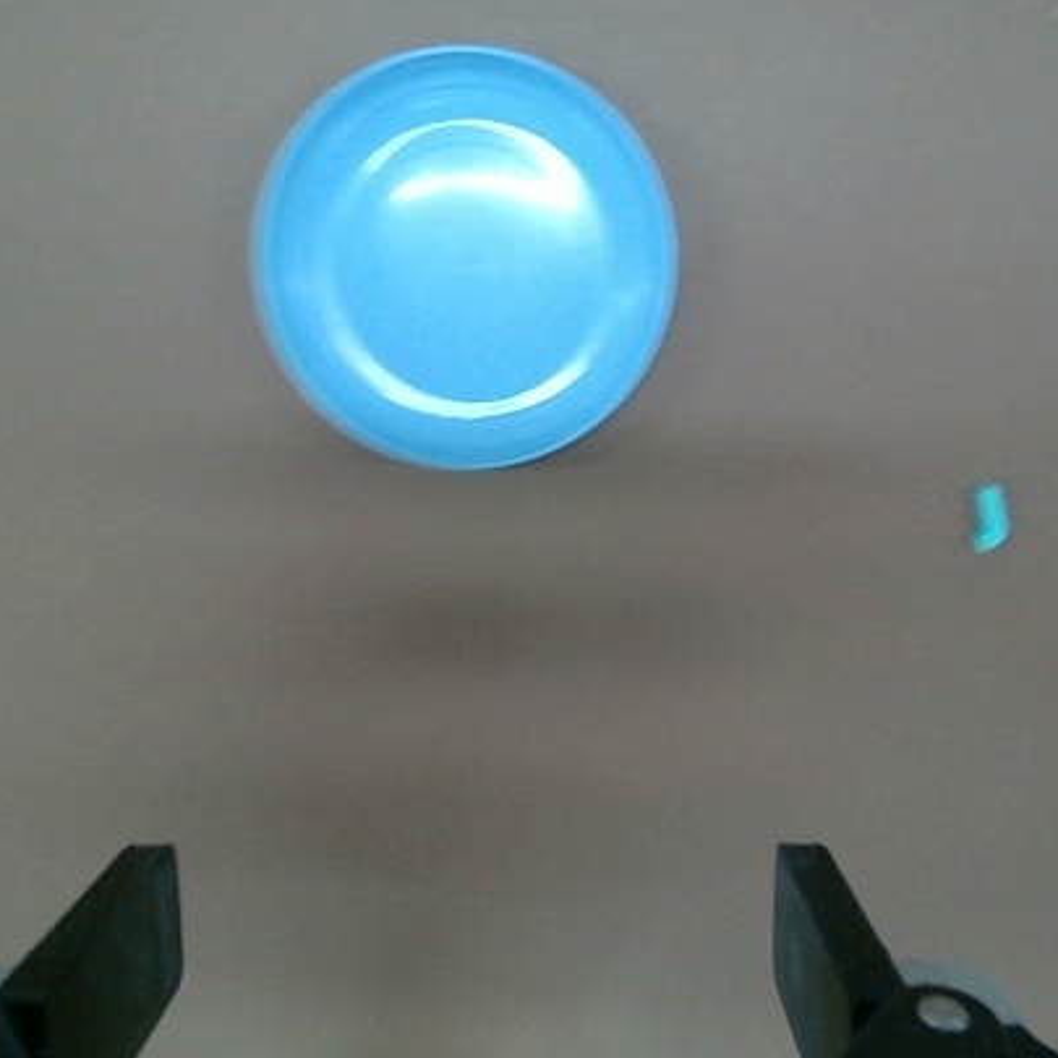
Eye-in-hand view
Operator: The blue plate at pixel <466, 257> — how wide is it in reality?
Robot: About 0.204 m.
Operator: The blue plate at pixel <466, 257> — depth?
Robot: About 0.498 m.
